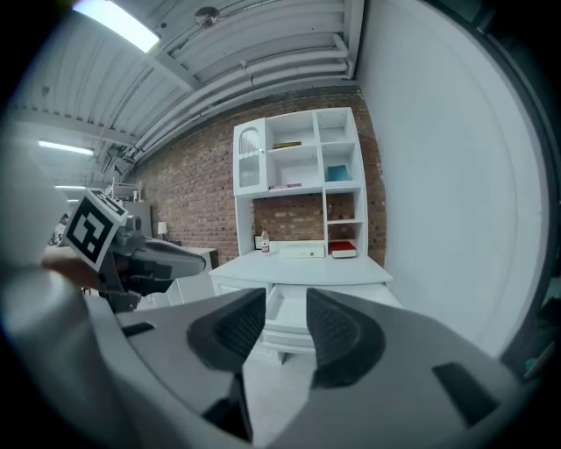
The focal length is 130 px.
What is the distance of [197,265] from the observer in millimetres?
171

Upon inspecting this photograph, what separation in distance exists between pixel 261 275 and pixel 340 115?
4.462 ft

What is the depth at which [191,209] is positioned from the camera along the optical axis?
1.600 metres

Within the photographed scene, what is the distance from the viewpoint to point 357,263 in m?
0.739

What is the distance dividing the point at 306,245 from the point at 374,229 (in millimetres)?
692

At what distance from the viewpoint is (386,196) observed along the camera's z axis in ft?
3.431

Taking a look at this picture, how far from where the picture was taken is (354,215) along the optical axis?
1.058 meters

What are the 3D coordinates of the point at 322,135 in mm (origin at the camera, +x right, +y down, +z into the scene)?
(373, -850, 1096)

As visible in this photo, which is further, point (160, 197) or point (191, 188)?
point (160, 197)

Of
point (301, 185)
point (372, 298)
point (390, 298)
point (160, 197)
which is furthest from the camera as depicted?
point (160, 197)

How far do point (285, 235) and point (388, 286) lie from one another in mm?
965

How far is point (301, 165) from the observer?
1164 mm

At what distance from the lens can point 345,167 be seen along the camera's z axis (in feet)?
3.404

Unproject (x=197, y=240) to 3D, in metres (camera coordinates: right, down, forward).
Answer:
(-1.157, 0.221, 1.605)

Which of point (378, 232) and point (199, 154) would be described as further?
point (199, 154)

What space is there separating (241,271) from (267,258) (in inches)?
11.00

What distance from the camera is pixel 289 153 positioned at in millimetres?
1006
